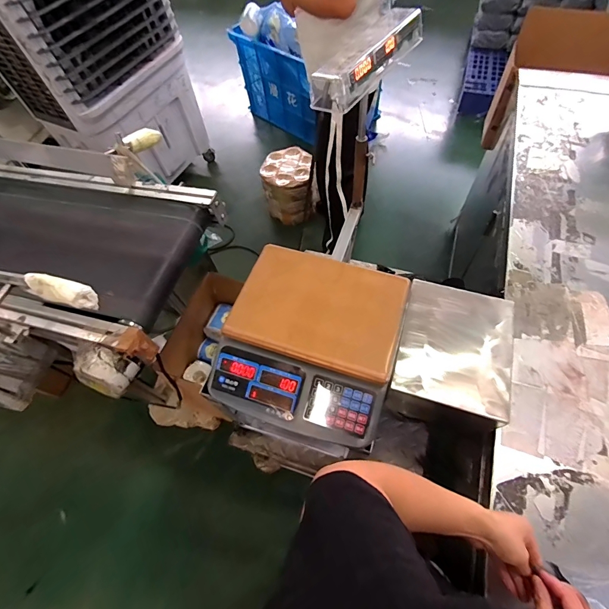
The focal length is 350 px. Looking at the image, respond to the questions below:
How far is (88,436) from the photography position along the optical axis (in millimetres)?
1372

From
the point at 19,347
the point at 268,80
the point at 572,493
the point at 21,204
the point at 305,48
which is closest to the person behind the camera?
the point at 572,493

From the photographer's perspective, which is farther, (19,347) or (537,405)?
(19,347)

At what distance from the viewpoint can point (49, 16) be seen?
1242mm

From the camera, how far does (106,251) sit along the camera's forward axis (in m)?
0.764

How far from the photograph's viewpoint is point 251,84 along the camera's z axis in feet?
7.580

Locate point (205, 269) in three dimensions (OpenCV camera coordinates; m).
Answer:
(-0.440, -0.158, 1.579)

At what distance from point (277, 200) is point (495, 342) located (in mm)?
1420

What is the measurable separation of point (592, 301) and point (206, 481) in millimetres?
1390

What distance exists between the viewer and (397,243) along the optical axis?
1.811 m

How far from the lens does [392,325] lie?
632 millimetres

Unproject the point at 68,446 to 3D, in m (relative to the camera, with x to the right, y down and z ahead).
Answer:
(-0.860, 0.519, 1.319)

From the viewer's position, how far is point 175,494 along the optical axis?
4.477 feet

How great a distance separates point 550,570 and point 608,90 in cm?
142.4

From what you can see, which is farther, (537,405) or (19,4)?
(19,4)

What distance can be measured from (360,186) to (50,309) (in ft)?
2.376

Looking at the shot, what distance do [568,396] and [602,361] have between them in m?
0.110

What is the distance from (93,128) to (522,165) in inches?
63.83

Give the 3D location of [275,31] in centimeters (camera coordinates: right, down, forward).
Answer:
(-16.4, -155.7, 197.3)

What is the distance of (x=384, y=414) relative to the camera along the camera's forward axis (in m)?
0.923

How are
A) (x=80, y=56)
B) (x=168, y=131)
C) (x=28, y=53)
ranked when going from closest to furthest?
1. (x=28, y=53)
2. (x=80, y=56)
3. (x=168, y=131)

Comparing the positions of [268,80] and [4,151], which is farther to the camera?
[268,80]

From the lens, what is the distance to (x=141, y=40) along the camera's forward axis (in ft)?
5.124
